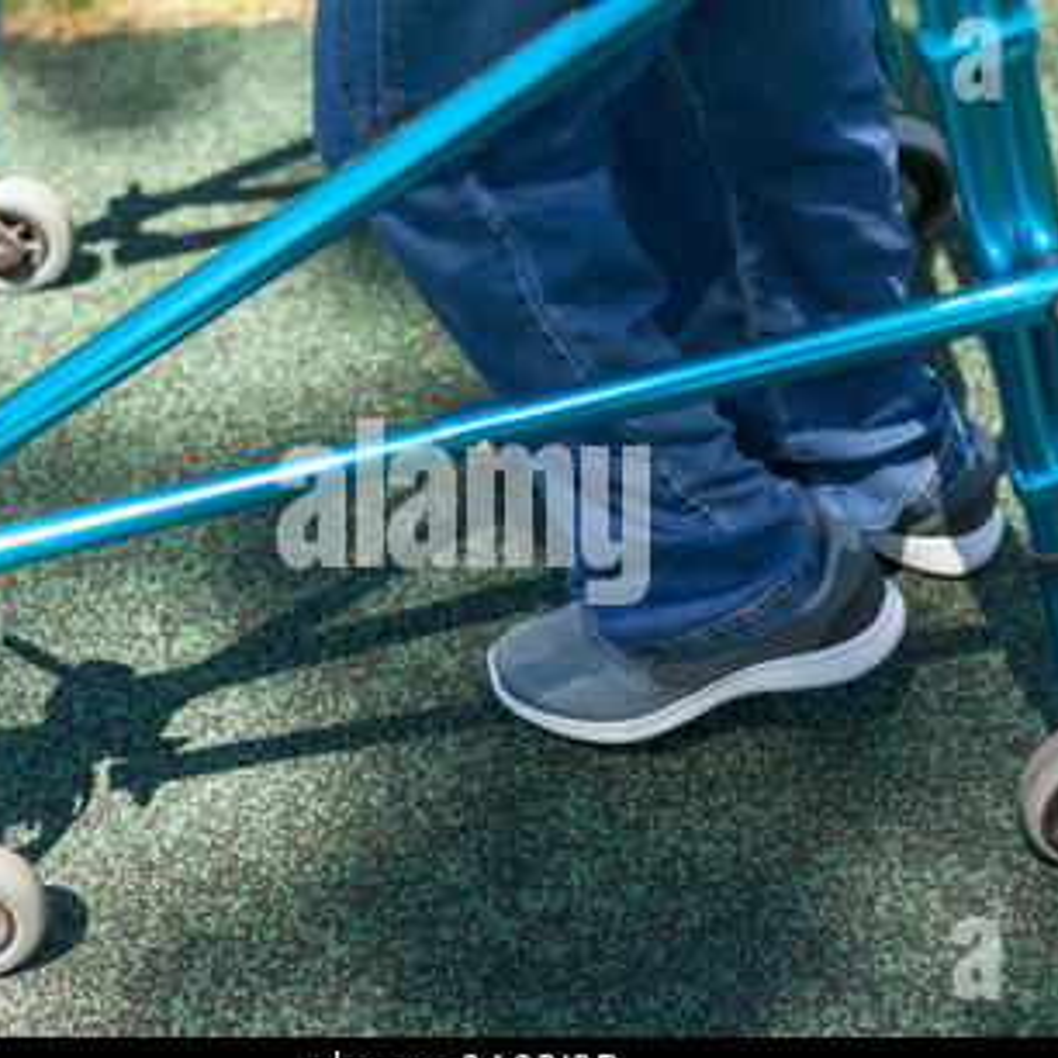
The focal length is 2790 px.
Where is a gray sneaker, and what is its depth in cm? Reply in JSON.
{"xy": [696, 686], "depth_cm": 180.6}
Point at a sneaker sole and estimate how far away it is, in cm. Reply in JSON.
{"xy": [738, 682], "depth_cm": 180.7}
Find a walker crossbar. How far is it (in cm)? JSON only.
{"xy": [516, 430], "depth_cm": 154.1}
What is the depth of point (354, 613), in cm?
191.1
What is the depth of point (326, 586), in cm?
193.0
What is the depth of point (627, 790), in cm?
179.6
